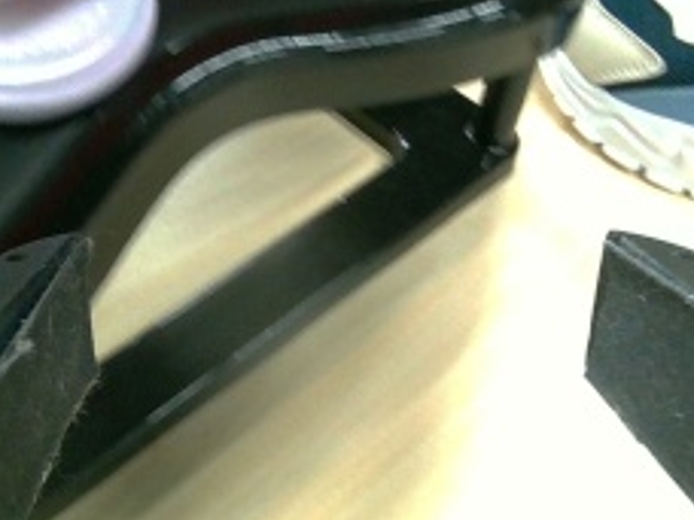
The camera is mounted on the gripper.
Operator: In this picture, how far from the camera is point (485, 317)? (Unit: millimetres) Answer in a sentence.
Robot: From where the picture was taken, point (485, 317) is about 236 millimetres away.
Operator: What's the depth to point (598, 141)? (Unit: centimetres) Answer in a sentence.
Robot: The camera is separated from point (598, 141) by 28.4 centimetres.
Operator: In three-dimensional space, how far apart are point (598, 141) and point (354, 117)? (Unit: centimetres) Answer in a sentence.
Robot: The vector from point (598, 141) to point (354, 117) has a length of 10.1 centimetres.
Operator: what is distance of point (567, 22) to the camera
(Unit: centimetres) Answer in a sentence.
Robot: The z-distance from the camera to point (567, 22) is 18.5 centimetres.
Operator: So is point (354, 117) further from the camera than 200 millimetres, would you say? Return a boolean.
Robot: True
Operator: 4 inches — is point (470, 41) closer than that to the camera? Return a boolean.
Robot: False
